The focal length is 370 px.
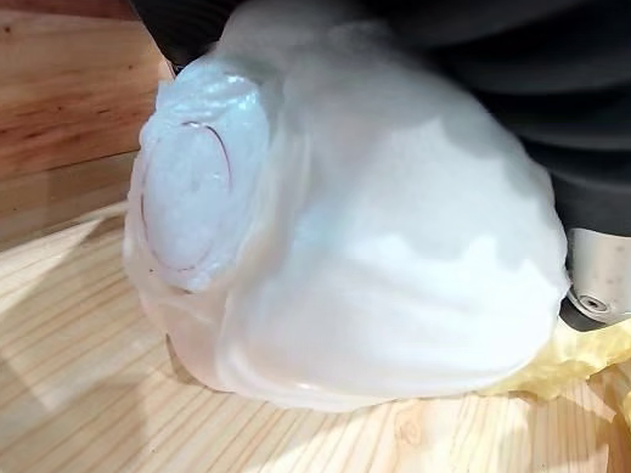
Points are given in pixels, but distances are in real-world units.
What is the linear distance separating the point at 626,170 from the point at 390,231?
3.9cm

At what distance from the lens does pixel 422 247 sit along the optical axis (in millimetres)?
68

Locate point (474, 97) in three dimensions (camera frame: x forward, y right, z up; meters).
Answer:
(0.066, 0.028, 0.025)

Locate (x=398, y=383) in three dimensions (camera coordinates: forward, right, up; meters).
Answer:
(0.075, 0.017, -0.031)

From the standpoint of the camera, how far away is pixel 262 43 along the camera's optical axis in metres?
0.075

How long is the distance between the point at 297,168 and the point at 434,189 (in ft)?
0.084

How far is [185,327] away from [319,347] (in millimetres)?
33

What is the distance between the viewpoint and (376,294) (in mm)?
68

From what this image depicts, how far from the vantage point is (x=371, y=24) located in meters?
0.070

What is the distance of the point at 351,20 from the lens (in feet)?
0.231

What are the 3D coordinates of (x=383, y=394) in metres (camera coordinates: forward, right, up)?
(0.078, 0.015, -0.034)

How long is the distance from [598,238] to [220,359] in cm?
8.7

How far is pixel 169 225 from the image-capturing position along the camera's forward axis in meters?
0.077

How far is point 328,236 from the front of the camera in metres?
0.067

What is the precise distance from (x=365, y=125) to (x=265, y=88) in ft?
0.072

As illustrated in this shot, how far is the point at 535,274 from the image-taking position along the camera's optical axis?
3.02 inches

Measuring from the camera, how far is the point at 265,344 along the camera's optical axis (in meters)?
0.075
